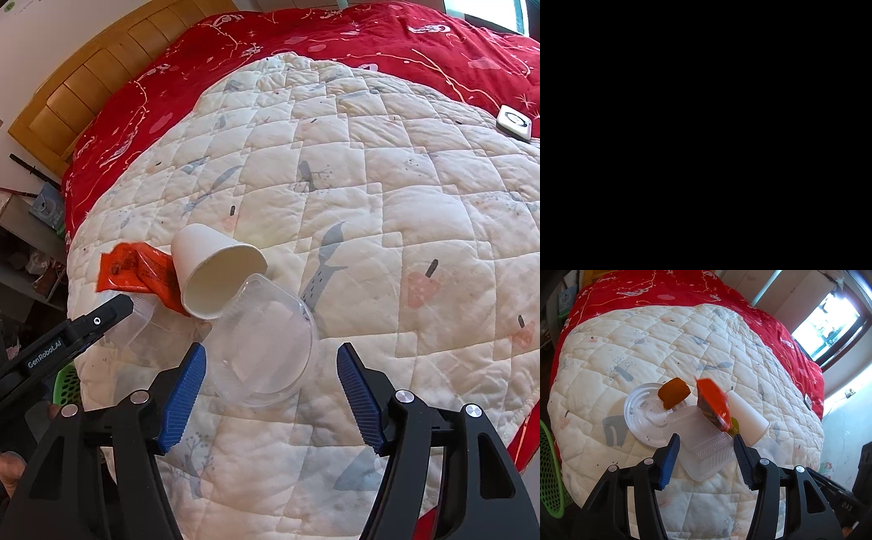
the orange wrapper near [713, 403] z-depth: 4.5 in
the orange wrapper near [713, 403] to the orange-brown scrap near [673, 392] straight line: 3.2 in
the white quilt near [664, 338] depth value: 10.0 in
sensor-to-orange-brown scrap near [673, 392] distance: 6.9 in
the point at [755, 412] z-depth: 7.2 in
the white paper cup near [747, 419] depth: 6.6 in
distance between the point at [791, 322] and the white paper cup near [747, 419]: 70.4 in
